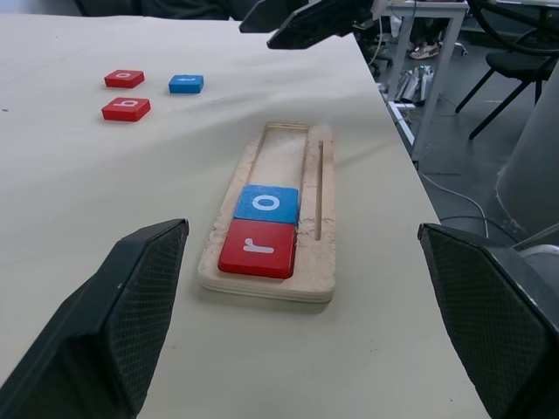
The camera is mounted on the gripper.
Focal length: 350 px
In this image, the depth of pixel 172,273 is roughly 94 millimetres.
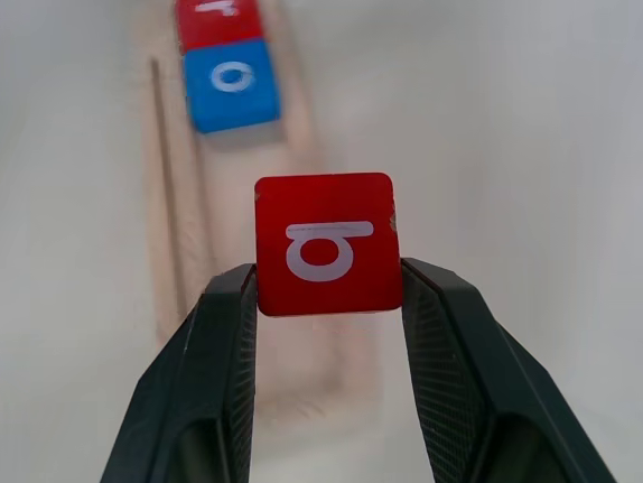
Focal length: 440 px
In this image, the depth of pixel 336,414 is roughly 138 millimetres.
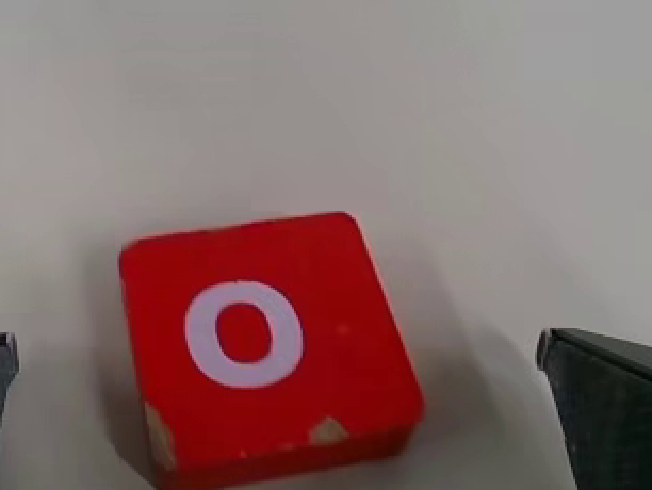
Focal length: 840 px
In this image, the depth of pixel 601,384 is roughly 90 millimetres.
